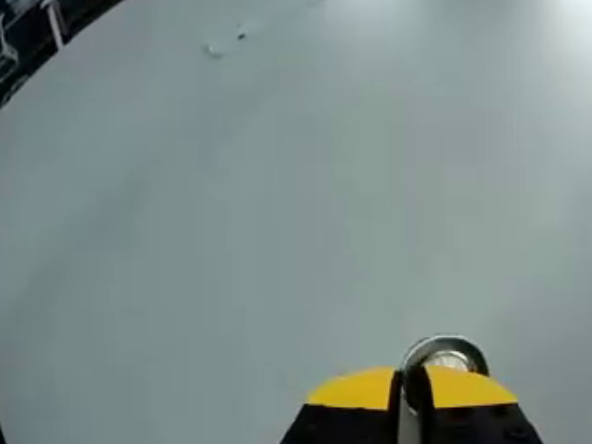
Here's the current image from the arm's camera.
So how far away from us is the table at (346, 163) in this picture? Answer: 10.3 inches
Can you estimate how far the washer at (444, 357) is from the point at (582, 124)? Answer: 9.1 inches
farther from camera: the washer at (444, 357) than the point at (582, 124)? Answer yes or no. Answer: No
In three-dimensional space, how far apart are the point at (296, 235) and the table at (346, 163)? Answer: 2.5 inches
